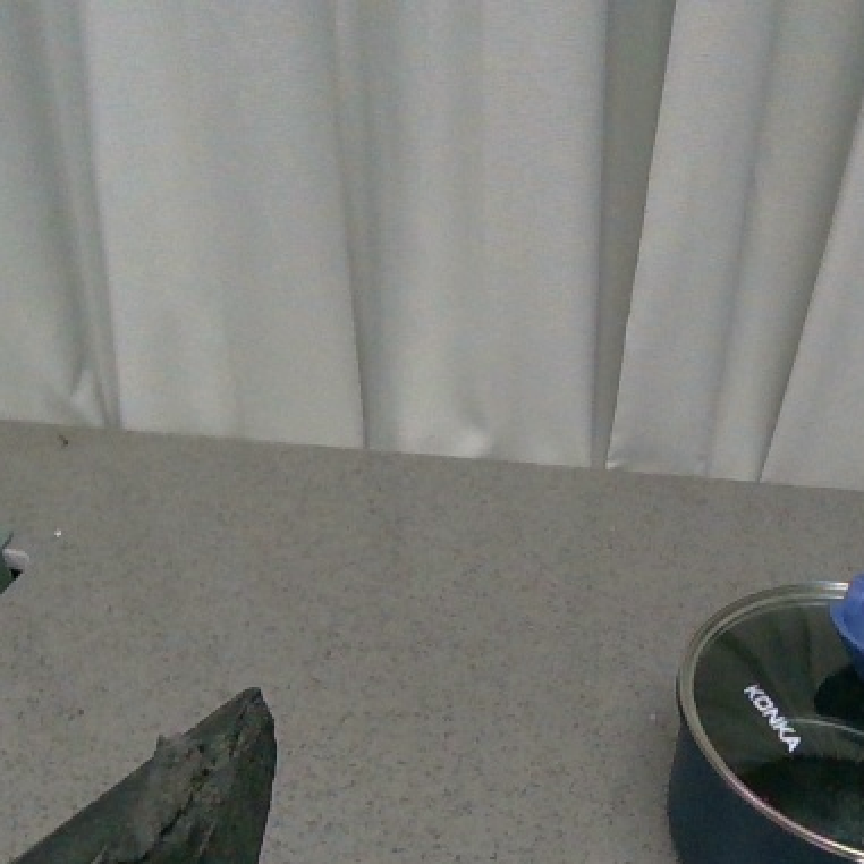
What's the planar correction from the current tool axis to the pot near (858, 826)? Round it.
4 inches to the right and 7 inches down.
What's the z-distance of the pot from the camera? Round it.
Approx. 13 inches.
